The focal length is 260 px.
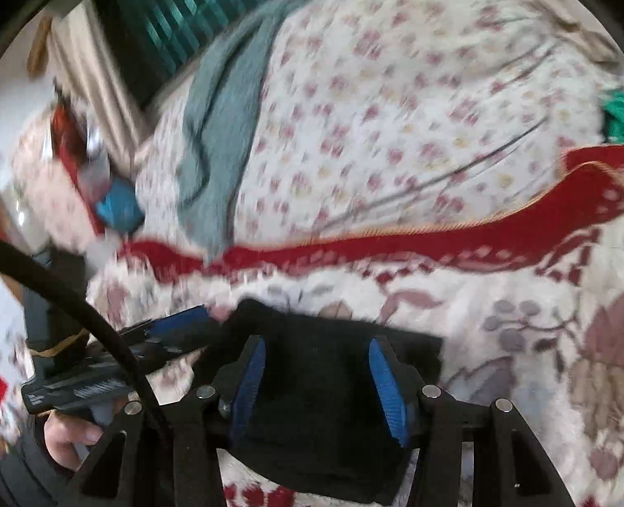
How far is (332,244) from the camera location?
1.501ft

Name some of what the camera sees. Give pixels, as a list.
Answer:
- black pants (335, 397)

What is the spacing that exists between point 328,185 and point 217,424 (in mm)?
450

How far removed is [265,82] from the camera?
0.48 m

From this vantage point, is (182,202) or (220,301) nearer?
(220,301)

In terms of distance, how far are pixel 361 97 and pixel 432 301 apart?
392 mm

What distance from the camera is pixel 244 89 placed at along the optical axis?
1.615 ft

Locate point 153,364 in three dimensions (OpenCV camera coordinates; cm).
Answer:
(-9.3, 6.2, 11.8)

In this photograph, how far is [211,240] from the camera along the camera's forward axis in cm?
64.1

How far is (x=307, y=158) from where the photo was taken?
49.0 centimetres

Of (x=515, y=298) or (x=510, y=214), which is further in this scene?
(x=510, y=214)

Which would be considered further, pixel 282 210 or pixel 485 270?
pixel 282 210

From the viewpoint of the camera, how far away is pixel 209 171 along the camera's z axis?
1.995 ft

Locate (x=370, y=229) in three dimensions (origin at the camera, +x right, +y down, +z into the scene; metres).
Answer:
(0.105, -0.044, 0.456)

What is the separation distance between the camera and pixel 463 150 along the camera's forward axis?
0.34 m

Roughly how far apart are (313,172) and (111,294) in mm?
660

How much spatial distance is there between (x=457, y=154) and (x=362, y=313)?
0.993 feet

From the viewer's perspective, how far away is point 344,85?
42.0 centimetres
